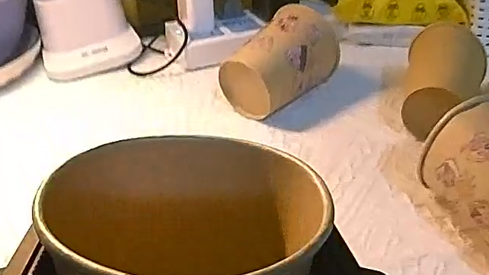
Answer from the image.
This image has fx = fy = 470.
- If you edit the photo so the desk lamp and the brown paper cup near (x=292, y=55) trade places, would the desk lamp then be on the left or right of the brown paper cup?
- right
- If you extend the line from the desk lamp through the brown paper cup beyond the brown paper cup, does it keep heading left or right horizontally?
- right
